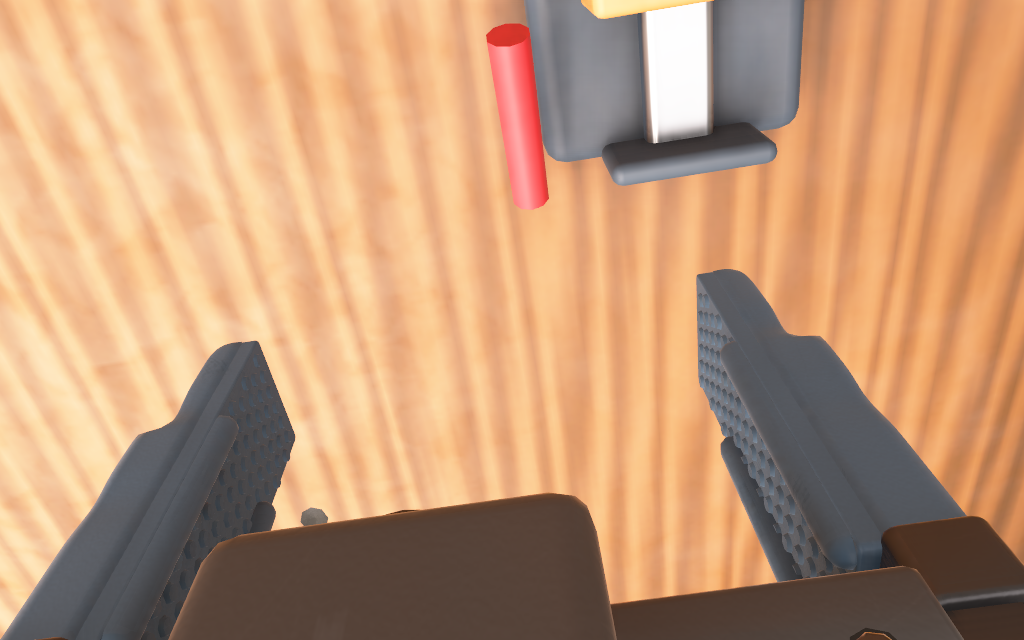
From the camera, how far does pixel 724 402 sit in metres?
0.138

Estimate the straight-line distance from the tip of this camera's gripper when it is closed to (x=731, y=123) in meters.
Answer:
0.219

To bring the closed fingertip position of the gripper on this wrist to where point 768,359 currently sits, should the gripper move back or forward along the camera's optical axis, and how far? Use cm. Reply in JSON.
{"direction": "back", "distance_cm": 3.9}

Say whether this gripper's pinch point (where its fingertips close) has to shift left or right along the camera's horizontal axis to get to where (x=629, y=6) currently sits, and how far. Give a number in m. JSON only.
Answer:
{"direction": "right", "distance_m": 0.044}

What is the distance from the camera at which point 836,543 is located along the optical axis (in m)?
0.086

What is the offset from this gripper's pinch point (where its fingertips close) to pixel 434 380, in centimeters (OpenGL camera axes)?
(-4.1, -2.8, -26.6)

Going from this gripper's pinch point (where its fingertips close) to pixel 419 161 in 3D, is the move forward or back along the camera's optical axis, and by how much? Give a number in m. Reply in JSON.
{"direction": "forward", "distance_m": 0.198}

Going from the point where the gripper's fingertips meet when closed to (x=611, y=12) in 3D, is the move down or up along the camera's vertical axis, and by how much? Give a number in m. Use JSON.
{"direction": "up", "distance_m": 0.108}

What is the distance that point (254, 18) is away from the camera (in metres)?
0.319

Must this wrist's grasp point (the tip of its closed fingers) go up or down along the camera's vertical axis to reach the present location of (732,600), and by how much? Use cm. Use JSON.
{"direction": "down", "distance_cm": 1.9}

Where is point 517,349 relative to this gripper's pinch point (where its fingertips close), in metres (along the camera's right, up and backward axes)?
(0.009, -0.009, -0.257)

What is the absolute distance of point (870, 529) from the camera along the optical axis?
8.6 cm

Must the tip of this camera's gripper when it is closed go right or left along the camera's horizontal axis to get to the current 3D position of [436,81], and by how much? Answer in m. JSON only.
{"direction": "left", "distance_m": 0.030}

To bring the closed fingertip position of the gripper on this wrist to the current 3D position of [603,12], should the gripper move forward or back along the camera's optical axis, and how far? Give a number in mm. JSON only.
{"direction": "forward", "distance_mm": 69}

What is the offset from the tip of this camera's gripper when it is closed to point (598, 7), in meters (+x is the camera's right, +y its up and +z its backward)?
(0.034, 0.110, -0.068)

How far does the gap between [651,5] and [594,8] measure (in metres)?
0.018

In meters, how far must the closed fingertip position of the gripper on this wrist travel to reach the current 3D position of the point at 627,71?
0.199

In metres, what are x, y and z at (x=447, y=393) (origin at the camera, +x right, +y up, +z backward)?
(-0.039, -0.045, -0.429)
